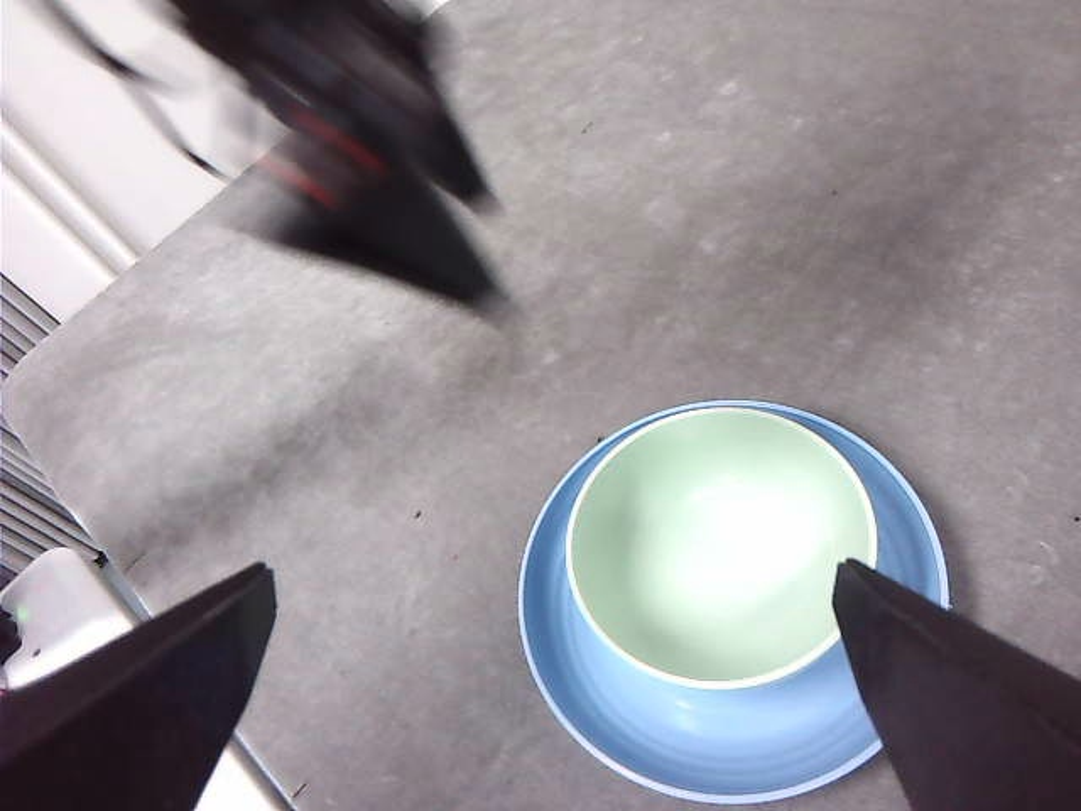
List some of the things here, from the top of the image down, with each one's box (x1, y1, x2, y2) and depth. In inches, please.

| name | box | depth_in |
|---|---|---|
| blue plate | [519, 400, 948, 804] | 13.1 |
| light green bowl | [566, 407, 877, 688] | 15.3 |

